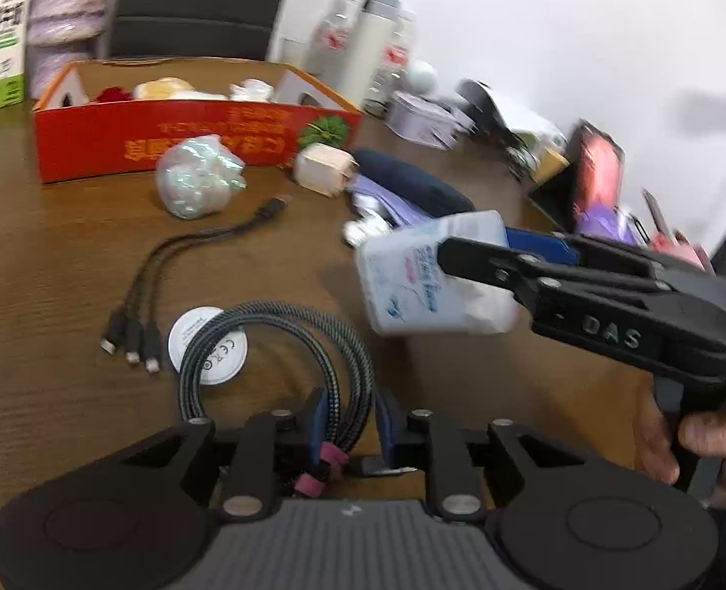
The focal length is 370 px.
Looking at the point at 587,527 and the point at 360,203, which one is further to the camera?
the point at 360,203

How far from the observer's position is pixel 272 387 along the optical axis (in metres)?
0.184

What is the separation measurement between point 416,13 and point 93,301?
30.40 inches

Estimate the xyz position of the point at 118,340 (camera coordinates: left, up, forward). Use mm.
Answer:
(127, -23, 165)

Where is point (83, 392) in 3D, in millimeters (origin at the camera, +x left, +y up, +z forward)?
(135, -46, 140)

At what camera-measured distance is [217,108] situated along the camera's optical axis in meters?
0.277

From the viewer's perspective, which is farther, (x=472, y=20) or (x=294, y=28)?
(x=472, y=20)

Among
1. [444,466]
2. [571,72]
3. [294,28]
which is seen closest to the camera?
[444,466]

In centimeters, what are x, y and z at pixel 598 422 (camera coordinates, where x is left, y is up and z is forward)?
(-19.3, -10.2, 24.8)

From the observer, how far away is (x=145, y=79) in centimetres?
37.8

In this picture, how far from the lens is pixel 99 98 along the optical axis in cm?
31.9

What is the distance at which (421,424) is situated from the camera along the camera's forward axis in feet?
0.325

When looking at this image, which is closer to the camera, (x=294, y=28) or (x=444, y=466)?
(x=444, y=466)

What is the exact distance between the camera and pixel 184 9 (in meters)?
0.373

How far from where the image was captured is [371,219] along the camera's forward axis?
300 mm

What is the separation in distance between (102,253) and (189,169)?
8.2 cm

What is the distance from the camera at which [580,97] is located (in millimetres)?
920

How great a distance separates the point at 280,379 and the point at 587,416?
0.236m

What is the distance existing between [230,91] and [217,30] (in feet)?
0.355

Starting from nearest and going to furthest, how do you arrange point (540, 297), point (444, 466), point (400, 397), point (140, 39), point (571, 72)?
point (444, 466) < point (540, 297) < point (400, 397) < point (140, 39) < point (571, 72)

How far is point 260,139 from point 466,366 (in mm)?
271

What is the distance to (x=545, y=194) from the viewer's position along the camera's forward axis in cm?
57.3

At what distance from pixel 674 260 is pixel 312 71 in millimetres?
636
